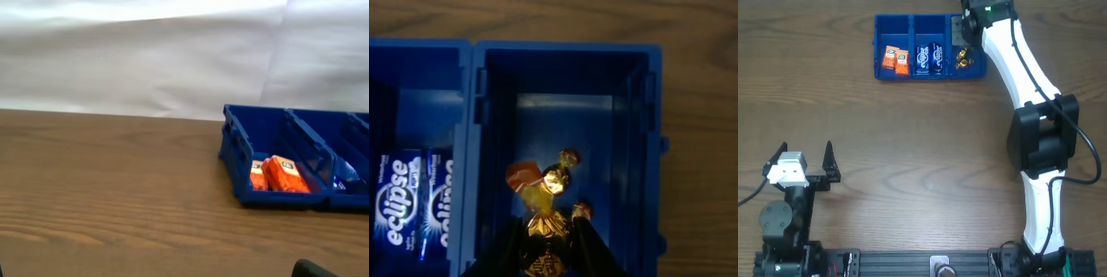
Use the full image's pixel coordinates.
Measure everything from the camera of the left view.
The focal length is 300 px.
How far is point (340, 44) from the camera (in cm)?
51.3
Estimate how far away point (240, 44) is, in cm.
51.9
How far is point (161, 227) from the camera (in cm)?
34.5
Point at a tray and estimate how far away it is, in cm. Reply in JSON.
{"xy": [234, 157], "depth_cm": 40.7}
